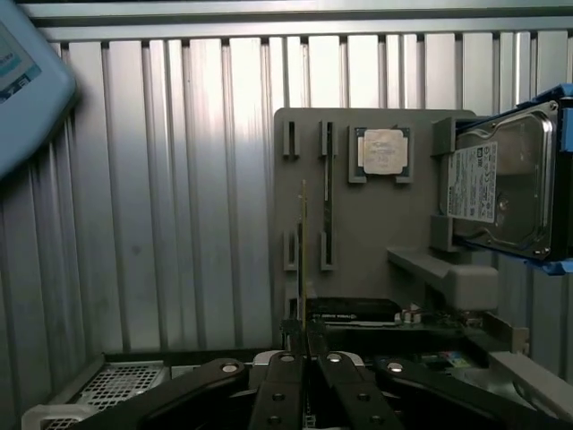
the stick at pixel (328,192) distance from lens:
33.9 cm
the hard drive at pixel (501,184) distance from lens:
25.6 cm
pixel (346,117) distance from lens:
35.2 cm
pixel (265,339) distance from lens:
37.2 cm
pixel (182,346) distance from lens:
37.0 cm
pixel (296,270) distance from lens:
33.8 cm
